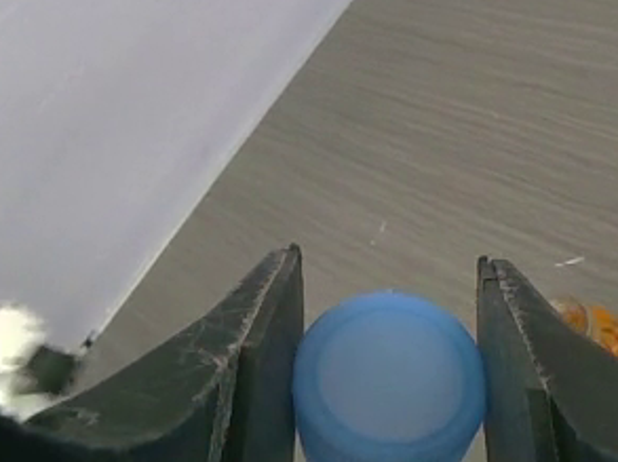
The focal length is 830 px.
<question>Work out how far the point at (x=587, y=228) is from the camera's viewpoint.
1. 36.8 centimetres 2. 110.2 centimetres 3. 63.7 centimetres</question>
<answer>3</answer>
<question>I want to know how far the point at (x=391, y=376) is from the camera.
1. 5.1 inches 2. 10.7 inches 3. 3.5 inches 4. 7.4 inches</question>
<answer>1</answer>
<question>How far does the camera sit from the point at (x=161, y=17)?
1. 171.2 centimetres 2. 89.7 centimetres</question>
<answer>2</answer>
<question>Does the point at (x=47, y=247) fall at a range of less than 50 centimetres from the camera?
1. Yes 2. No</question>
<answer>2</answer>
